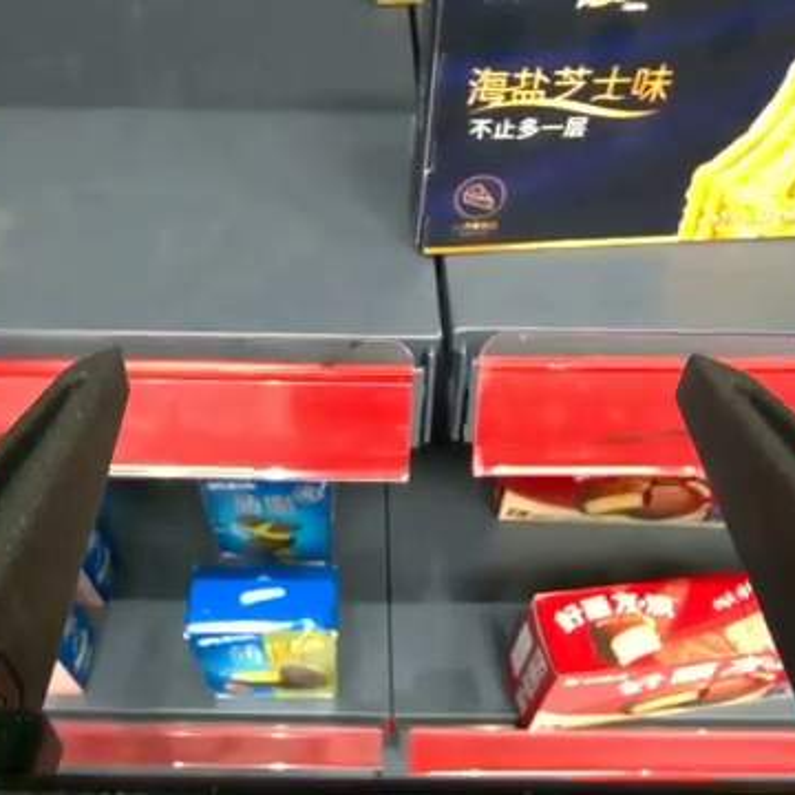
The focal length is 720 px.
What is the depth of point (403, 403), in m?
0.224
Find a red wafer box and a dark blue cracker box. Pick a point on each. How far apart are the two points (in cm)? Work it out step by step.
Red wafer box: pixel (637, 650), depth ≈ 45.7 cm
Dark blue cracker box: pixel (263, 610), depth ≈ 46.2 cm
Difference in the image plane ≈ 23.9 cm
Depth difference = 46.2 − 45.7 = 0.5 cm
Total distance = √(difference in the image plane² + depth difference²) = √(23.9² + 0.5²) = 23.9 cm
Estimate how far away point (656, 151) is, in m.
0.218
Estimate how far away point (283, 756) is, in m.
0.559
